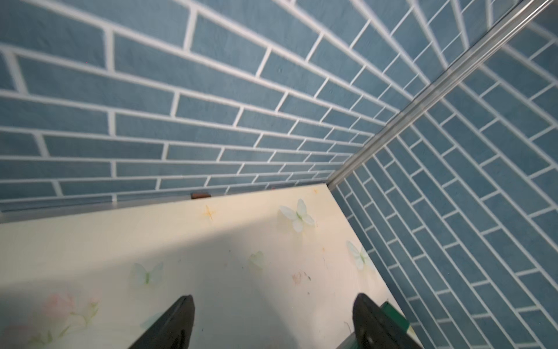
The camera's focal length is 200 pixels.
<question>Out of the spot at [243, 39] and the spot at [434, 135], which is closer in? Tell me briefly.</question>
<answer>The spot at [243, 39], it seems.</answer>
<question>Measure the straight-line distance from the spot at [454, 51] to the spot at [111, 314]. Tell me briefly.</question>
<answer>Around 728 mm, point to point.</answer>
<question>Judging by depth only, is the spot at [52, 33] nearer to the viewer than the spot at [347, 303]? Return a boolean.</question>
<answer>true</answer>
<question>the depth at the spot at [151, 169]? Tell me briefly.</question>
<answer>Maybe 304 mm.</answer>
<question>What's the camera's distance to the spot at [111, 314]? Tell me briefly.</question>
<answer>The depth is 256 mm.</answer>
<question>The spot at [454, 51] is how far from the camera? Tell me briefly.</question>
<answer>Looks like 395 mm.</answer>
